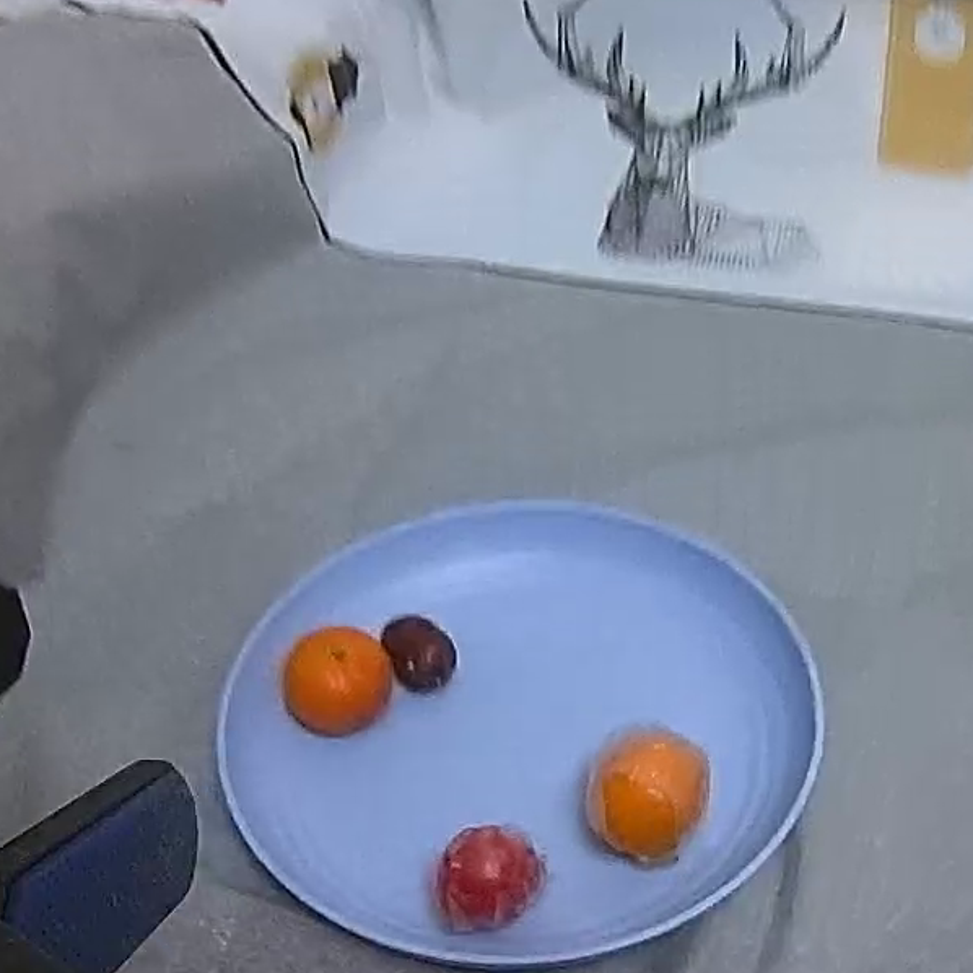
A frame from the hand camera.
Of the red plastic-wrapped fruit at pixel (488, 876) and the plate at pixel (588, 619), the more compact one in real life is the red plastic-wrapped fruit.
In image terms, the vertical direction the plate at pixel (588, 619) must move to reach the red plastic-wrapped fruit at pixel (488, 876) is down.
